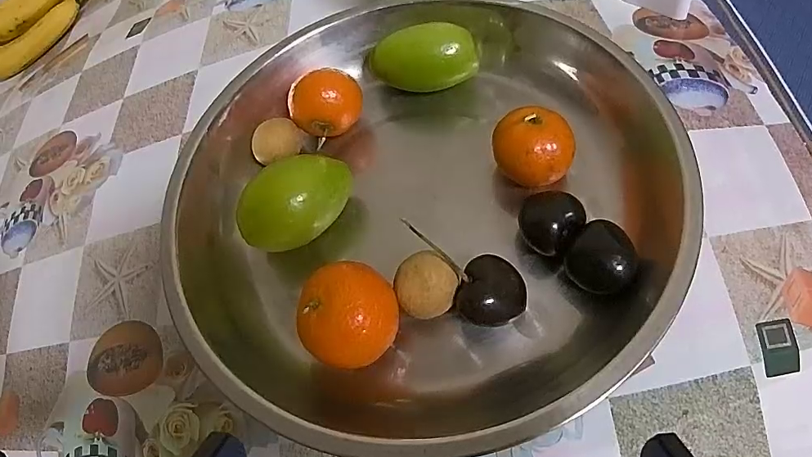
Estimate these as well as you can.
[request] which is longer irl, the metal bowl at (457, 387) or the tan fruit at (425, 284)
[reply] The metal bowl.
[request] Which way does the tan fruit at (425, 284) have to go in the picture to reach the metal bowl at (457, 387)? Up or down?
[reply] Down.
